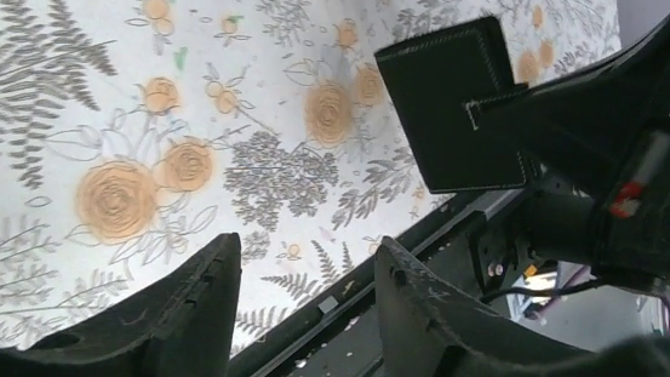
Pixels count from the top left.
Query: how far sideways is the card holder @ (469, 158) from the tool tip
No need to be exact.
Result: right: 9 cm
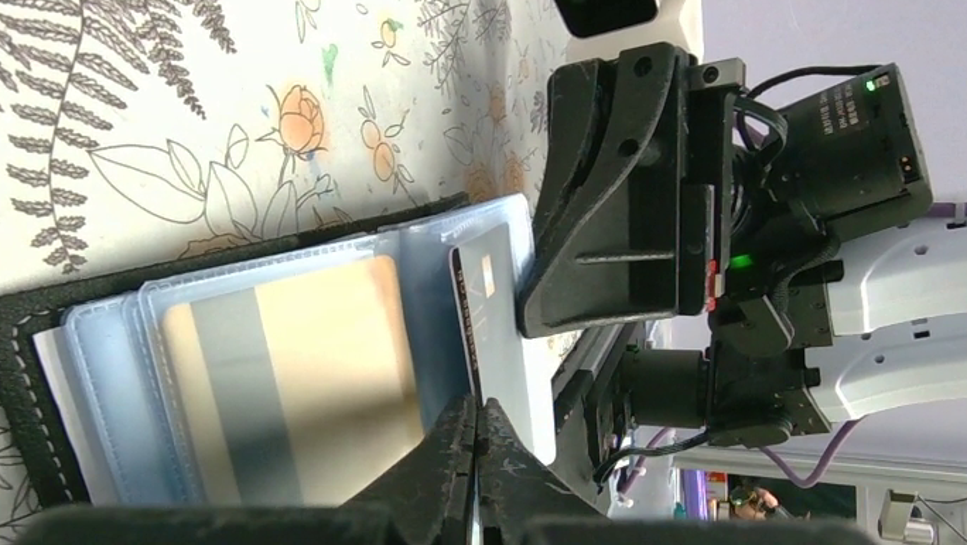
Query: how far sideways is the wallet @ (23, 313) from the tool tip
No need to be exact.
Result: left: 7 cm
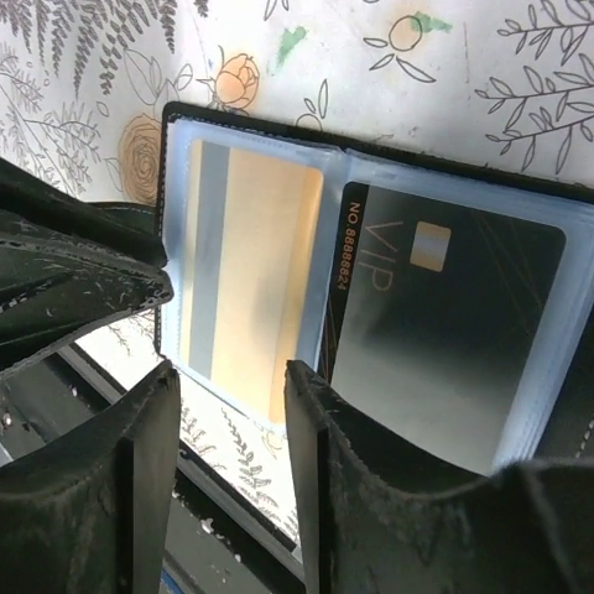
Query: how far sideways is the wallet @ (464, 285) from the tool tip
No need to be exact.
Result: right: 5 cm
